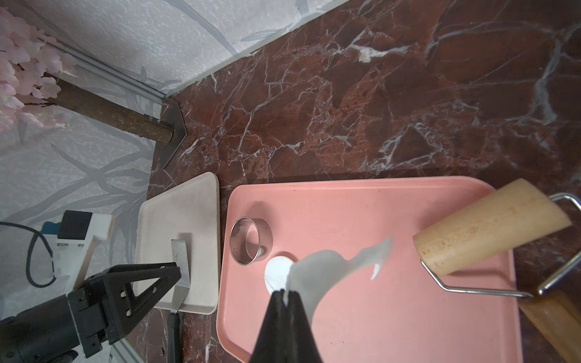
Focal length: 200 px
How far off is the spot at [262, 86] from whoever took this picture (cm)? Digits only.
41.8
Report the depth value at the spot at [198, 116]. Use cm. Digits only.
54.7
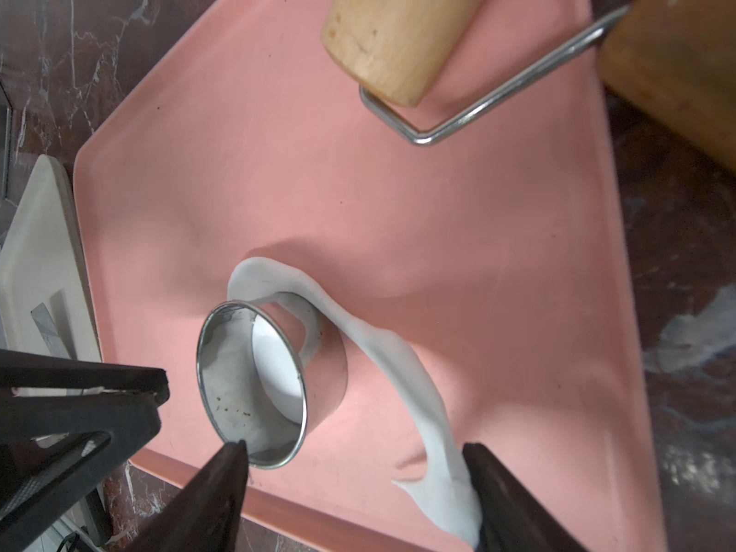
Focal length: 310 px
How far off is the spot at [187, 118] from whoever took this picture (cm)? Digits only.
19.7
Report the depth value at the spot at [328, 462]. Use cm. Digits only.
16.5
